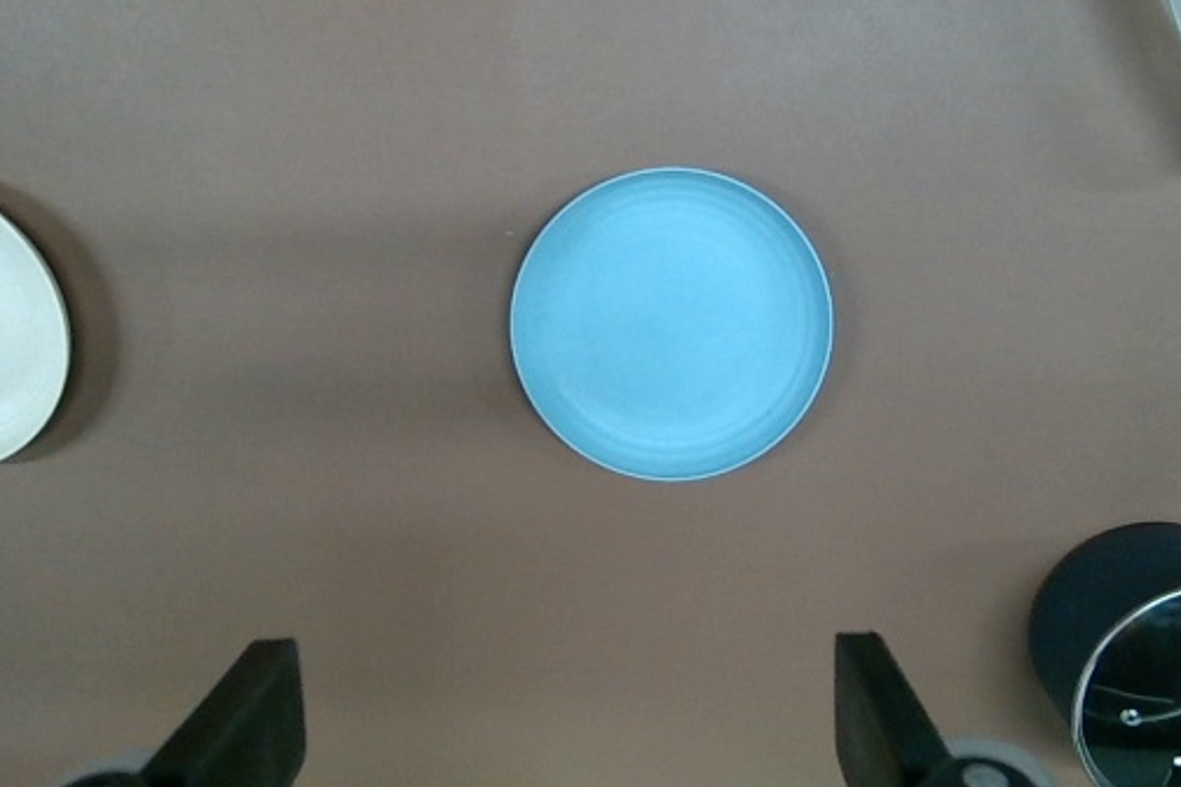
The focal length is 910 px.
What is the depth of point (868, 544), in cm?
60.9
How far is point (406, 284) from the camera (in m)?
0.580
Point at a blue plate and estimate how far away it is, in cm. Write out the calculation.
Position in the image: (668, 303)
Endpoints: (512, 324), (830, 324)
Size in the image = 830 - 512 = 318 px
True size ~ 19.9 cm
Depth = focal length * true size / size in the image = 910 * 19.9 / 318 = 56.9 cm
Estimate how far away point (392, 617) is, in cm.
63.2
